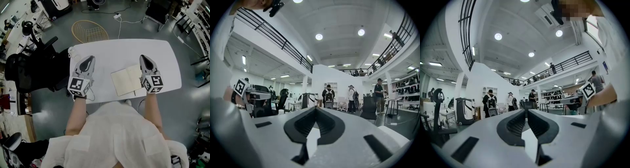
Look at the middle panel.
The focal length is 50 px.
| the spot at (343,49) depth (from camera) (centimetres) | 456.7 |
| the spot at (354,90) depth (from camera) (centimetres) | 255.5 |
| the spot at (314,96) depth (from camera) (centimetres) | 287.6 |
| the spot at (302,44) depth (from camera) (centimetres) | 354.0 |
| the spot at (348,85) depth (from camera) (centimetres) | 318.0 |
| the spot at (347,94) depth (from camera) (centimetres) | 310.2 |
